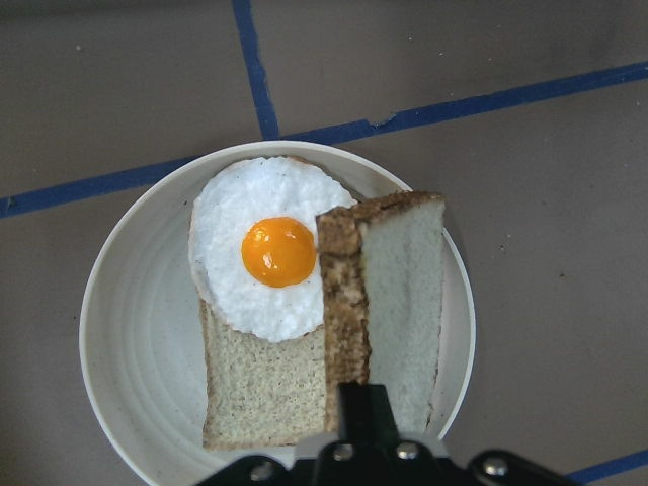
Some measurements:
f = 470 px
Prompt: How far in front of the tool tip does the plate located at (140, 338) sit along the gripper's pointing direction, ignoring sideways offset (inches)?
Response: about 3.4 inches

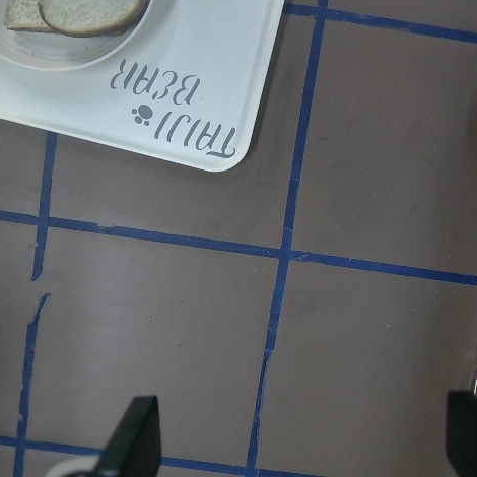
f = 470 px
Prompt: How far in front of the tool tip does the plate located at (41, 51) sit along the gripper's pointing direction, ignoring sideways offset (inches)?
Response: about 12.5 inches

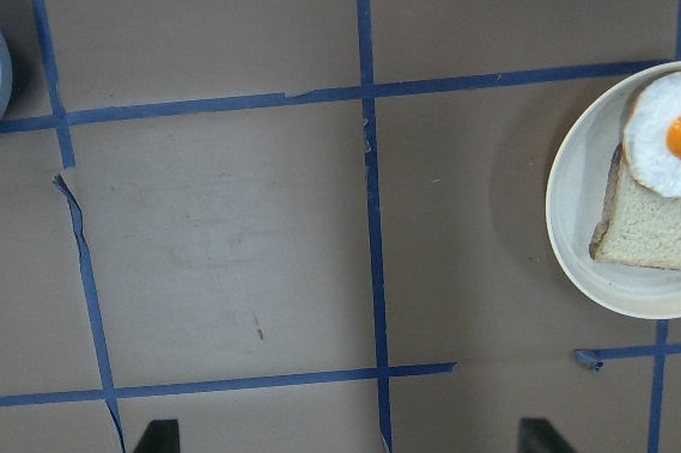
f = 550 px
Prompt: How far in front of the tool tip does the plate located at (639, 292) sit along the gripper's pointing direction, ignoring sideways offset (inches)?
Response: about 11.6 inches

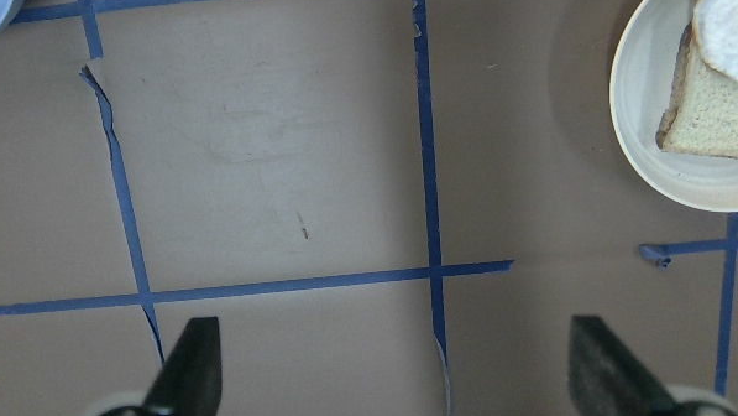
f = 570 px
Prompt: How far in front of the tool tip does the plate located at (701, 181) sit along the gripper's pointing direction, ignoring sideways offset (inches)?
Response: about 11.0 inches

